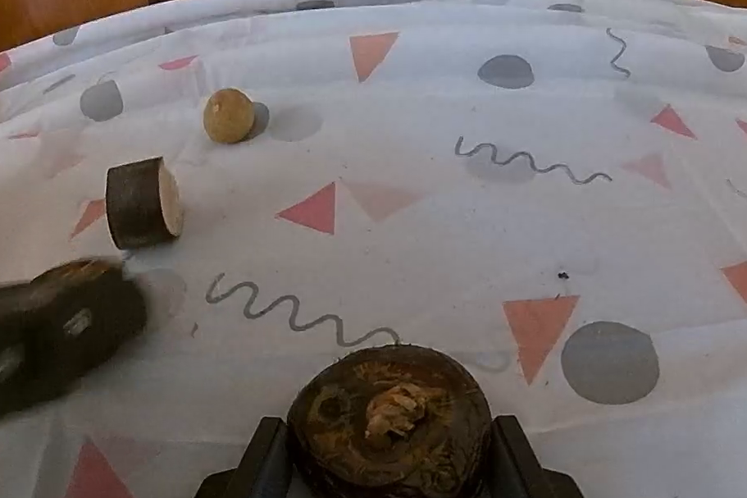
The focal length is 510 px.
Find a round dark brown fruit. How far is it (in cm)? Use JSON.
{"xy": [390, 431], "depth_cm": 10.2}
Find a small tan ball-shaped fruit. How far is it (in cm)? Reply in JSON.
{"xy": [231, 116], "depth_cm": 21.7}
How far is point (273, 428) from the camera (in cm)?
10.8
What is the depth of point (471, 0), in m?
0.322
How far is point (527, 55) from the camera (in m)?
0.236
